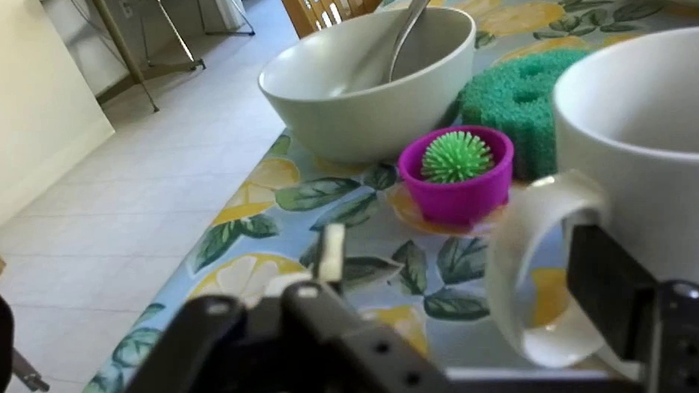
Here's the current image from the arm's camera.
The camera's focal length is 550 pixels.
The distance between the lens and the point at (552, 283) is 23 cm.
Of the point at (481, 151) and the point at (108, 74), the lower depth value goes to the point at (481, 151).
Between the point at (469, 203) and the green sponge located at (516, 91), the one more in the foreground is the point at (469, 203).
